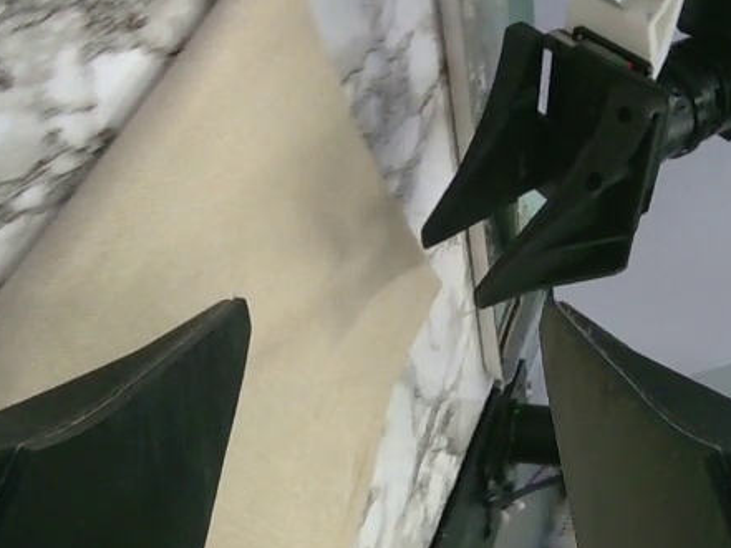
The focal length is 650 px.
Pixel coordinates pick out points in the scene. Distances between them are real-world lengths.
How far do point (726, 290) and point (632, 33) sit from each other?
664 mm

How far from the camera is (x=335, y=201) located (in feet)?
1.060

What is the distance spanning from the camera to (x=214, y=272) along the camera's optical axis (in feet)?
0.803

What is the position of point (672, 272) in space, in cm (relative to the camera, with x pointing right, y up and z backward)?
(41.5, 0.2, -84.6)

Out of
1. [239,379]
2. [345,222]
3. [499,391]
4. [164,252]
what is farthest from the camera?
[499,391]

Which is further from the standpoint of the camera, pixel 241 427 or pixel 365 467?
pixel 365 467

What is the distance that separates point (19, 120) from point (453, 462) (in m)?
0.449

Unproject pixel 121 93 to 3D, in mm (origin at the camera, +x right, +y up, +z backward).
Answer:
(-74, 55, -201)

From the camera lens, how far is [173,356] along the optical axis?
110 mm

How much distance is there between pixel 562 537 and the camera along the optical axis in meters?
0.948

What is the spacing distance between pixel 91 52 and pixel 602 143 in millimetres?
199

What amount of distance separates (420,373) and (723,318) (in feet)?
1.897

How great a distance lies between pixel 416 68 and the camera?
16.98 inches

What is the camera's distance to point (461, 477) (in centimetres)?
56.2

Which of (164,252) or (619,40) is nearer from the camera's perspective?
(164,252)

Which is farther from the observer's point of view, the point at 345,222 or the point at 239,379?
the point at 345,222

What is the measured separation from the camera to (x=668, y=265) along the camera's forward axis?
0.844 meters

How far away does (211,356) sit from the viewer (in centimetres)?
12.6

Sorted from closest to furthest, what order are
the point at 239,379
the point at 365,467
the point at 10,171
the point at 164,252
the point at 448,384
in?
the point at 239,379 → the point at 10,171 → the point at 164,252 → the point at 365,467 → the point at 448,384

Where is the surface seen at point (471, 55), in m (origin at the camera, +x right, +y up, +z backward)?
(0.087, 0.180, -0.518)

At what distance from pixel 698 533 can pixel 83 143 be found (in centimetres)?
18.1

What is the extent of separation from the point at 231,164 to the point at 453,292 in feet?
1.010

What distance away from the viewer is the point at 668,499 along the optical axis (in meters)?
0.073
